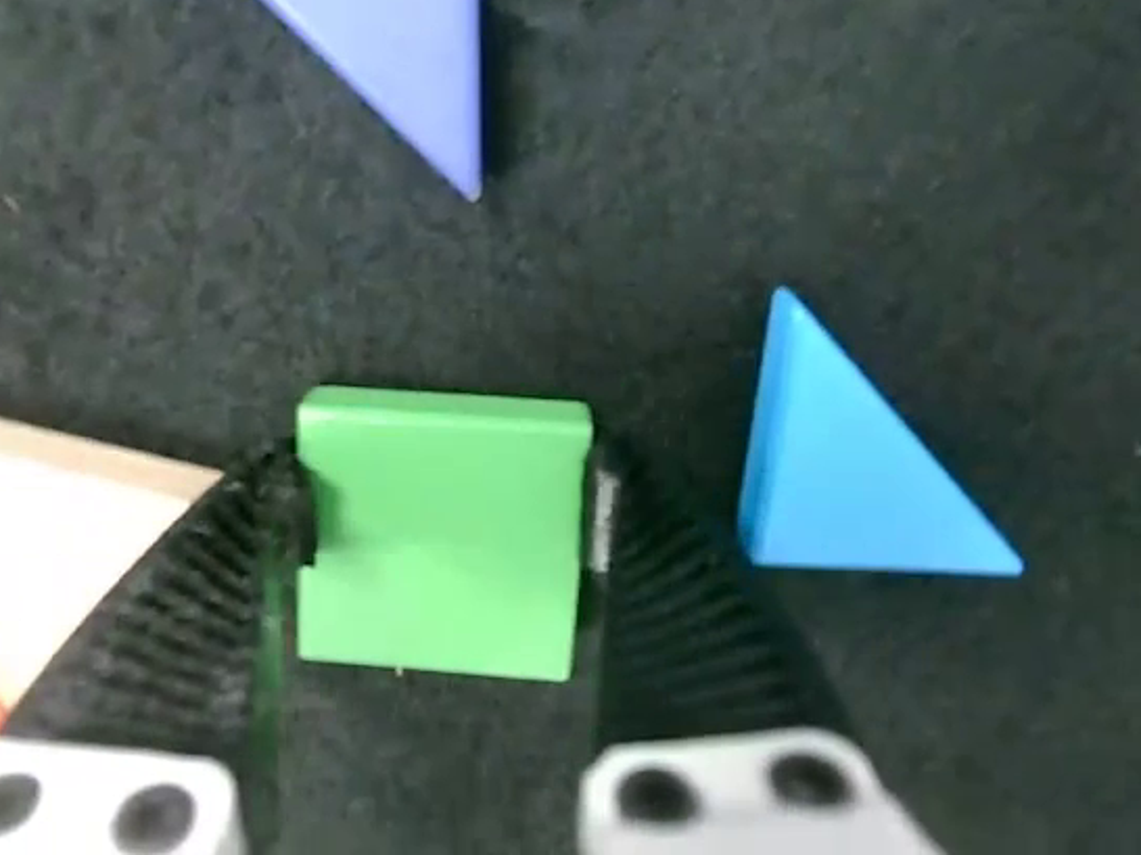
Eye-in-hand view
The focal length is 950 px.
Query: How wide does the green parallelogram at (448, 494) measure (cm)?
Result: Approximately 3.3 centimeters
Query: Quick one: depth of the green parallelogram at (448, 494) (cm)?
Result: Approximately 11.5 centimeters
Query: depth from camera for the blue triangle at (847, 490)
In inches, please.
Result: Approximately 4.5 inches
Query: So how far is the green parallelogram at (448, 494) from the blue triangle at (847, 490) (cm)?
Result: Approximately 4.8 centimeters
